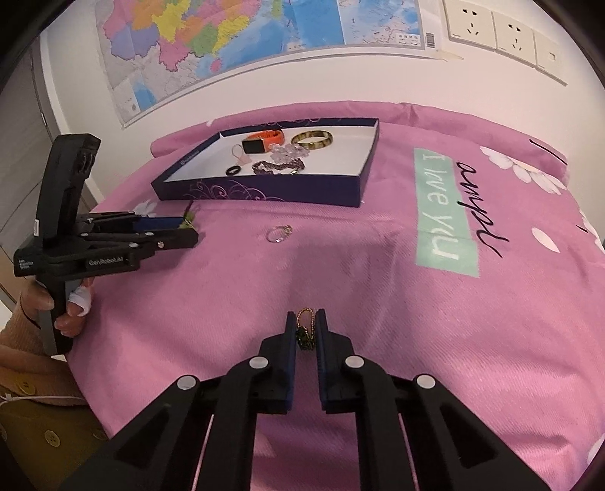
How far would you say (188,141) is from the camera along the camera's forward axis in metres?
0.493

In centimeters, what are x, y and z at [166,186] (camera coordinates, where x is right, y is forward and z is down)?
(-18.9, 26.6, -10.3)

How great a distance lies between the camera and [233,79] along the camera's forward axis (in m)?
0.363

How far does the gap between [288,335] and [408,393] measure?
0.056 meters

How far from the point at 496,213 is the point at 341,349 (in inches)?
7.85

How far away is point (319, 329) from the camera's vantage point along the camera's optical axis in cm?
10.2

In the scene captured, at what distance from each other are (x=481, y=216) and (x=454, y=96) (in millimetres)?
269

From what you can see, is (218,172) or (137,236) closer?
(137,236)

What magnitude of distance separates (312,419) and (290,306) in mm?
71

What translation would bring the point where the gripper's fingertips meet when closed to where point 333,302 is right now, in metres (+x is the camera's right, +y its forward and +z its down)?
(0.017, 0.010, -0.011)

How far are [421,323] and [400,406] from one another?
65 millimetres

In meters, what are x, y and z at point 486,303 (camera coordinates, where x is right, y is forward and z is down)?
(0.116, 0.112, 0.027)

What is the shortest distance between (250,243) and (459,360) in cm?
17.4

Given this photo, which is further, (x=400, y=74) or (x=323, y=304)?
(x=400, y=74)

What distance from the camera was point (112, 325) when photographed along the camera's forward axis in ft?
0.507

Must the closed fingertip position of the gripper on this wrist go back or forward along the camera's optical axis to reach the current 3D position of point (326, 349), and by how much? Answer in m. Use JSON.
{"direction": "back", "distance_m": 0.041}

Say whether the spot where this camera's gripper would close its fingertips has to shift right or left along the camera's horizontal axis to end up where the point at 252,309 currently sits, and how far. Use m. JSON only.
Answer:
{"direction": "left", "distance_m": 0.035}

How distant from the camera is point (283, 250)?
17.7 centimetres

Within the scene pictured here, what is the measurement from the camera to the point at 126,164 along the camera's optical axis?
70.2 centimetres

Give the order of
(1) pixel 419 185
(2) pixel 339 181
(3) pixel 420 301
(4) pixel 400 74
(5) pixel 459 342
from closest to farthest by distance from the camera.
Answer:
(5) pixel 459 342 → (3) pixel 420 301 → (2) pixel 339 181 → (1) pixel 419 185 → (4) pixel 400 74

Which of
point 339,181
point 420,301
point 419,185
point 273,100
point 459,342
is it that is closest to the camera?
point 459,342

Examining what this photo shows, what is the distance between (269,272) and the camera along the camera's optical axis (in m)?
0.165

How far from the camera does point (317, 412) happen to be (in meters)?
0.098

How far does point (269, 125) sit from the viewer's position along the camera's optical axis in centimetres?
34.2

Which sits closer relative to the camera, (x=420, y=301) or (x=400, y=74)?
(x=420, y=301)

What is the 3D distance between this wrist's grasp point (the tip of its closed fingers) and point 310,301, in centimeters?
1.8

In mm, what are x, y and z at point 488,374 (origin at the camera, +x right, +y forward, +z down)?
(101, 86, 62)
